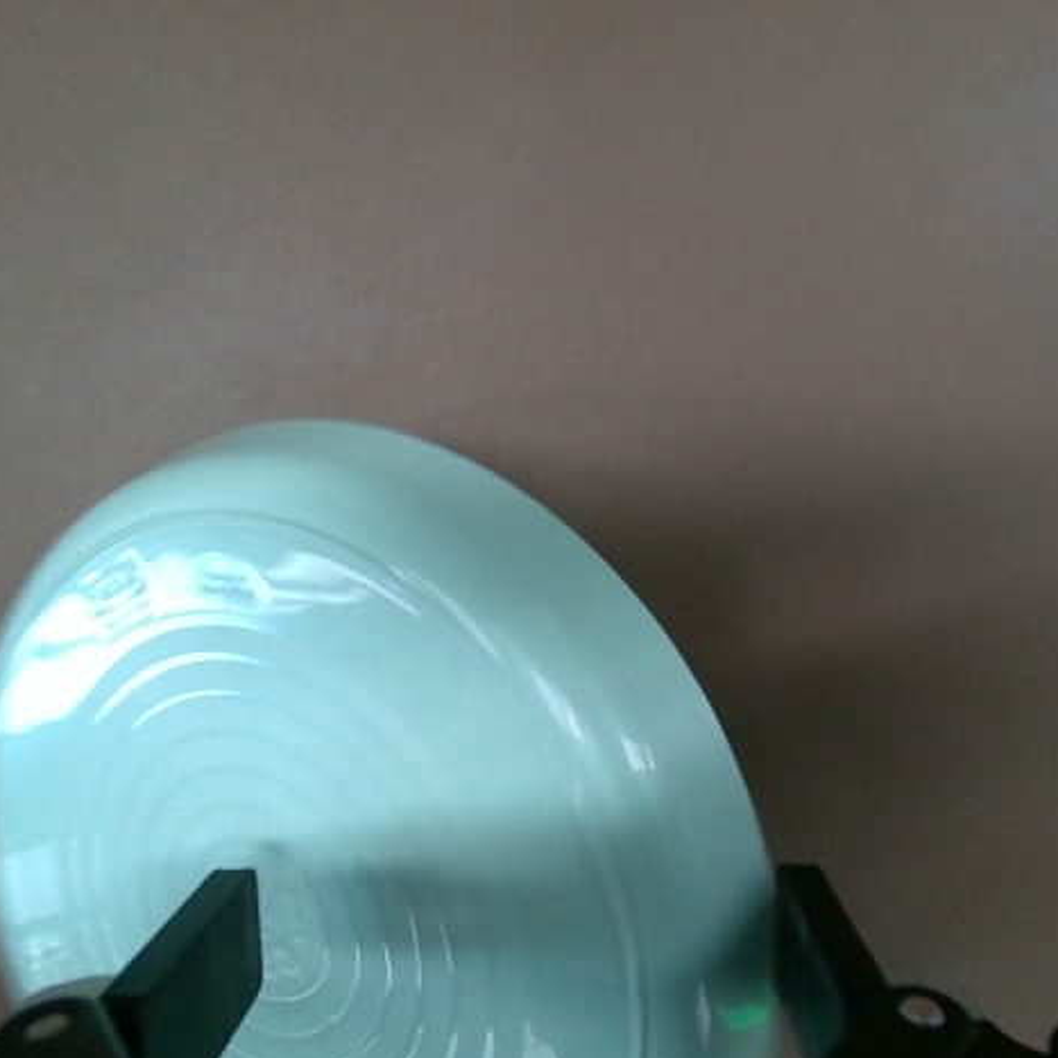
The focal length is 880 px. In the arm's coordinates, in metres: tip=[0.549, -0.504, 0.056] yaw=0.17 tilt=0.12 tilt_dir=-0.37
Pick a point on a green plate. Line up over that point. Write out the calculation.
Green plate: at (365, 723)
Where the gripper would land: (518, 885)
Error right in the picture ~ -0.024 m
Error up in the picture ~ 0.039 m
Picture right, in the arm's axes = (cos(yaw), sin(yaw)) = (cos(0.17), sin(0.17)) = (0.986, 0.169)
Picture up, in the arm's axes = (-sin(yaw), cos(yaw)) = (-0.169, 0.986)
Move = error right * picture right + error up * picture up = -0.024 * (0.986, 0.169) + 0.039 * (-0.169, 0.986) = (-0.030, 0.034) m
Goal = tip + move = (0.549, -0.504) + (-0.030, 0.034) = (0.519, -0.470) m
Length of the move = sqrt((-0.030)**2 + 0.034**2) = 0.045 m
Lined up before the move (within 0.02 m)? 0.045 >= 0.02, so no
